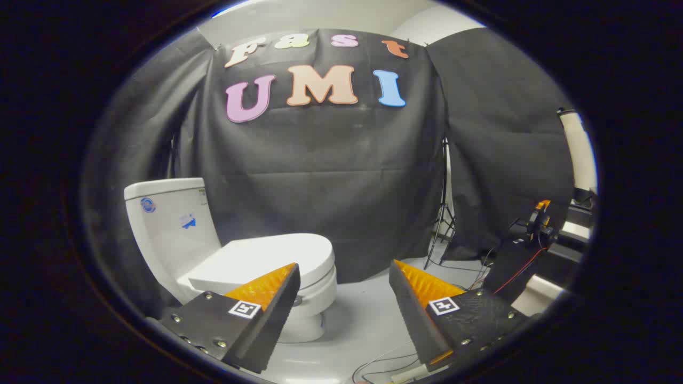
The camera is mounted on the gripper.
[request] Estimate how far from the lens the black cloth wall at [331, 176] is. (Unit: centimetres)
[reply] 82cm
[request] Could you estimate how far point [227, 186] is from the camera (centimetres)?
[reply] 77cm
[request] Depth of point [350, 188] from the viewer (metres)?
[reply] 0.83m
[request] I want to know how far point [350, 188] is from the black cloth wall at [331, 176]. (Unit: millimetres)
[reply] 111mm
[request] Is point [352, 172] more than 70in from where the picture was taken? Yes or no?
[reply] No
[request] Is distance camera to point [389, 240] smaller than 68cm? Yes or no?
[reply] No
